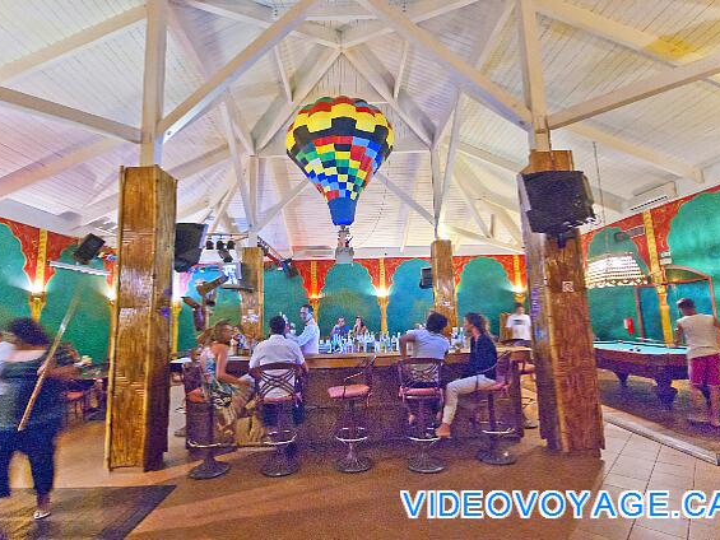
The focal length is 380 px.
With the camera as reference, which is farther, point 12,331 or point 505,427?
point 505,427

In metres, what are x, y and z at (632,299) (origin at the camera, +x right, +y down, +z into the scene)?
(6.54, 0.72, 9.29)

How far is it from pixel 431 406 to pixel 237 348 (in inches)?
125

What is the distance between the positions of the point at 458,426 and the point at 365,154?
3.55 metres

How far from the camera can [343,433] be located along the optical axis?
402cm

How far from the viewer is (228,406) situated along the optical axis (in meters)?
3.58

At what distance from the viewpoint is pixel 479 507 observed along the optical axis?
2.69 m

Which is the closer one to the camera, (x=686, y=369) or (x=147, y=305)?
(x=147, y=305)

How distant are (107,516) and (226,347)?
150cm

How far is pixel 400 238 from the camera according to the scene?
12457 mm

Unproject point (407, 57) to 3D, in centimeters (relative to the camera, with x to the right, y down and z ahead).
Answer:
(82, -374, 669)

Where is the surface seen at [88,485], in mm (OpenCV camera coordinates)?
(-2299, 1828, 3119)

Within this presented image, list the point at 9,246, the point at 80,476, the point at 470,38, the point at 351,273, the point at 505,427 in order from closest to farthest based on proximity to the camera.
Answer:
the point at 80,476 → the point at 505,427 → the point at 470,38 → the point at 9,246 → the point at 351,273

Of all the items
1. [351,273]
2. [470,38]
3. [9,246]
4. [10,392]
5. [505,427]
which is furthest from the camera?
[351,273]

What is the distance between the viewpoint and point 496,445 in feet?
11.8

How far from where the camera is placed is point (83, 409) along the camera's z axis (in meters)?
5.54

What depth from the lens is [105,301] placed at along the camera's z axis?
10.5 metres

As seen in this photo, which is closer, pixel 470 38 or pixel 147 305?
pixel 147 305

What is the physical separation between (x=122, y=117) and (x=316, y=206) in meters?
5.79

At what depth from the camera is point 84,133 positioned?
20.2 ft

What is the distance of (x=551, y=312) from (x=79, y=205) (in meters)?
9.34

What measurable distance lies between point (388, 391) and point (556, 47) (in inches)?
205

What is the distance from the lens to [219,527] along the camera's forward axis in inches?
96.3
